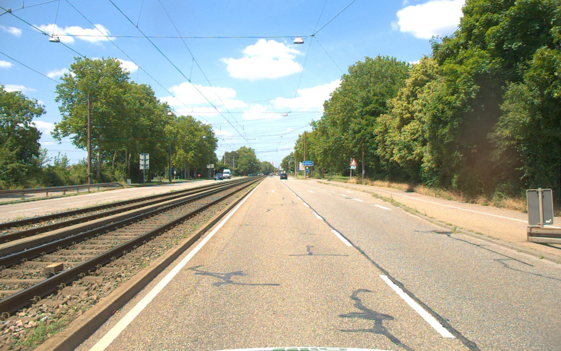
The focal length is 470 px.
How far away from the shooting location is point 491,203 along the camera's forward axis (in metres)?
21.2

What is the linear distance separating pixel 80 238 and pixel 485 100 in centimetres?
2263

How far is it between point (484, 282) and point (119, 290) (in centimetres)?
529

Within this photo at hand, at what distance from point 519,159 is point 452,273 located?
523 inches

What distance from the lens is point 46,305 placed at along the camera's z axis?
5.60 metres

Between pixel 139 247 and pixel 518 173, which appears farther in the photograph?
pixel 518 173

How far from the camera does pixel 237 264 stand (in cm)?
835

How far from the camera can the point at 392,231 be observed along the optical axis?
531 inches

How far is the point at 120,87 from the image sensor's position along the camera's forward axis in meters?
65.7

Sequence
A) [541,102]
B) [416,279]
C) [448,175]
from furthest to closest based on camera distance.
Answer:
1. [448,175]
2. [541,102]
3. [416,279]

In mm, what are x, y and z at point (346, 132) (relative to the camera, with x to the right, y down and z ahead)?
(7901, -4936, 60843)

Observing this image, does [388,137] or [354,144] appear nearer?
[388,137]

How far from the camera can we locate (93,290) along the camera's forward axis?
20.8ft

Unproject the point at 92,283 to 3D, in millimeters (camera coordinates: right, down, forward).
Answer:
(-2754, 1514, 6749)

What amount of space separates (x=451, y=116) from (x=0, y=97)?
131 ft

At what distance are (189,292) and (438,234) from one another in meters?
8.49

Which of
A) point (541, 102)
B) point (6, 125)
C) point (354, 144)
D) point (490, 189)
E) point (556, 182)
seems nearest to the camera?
point (541, 102)

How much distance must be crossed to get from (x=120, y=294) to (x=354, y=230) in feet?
29.9

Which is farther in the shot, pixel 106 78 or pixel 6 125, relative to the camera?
pixel 106 78

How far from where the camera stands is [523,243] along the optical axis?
10617mm

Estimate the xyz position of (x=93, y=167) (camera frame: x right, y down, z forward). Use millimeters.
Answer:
(-27711, -766, 68423)

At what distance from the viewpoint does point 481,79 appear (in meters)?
20.4

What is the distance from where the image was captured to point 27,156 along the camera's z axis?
150ft
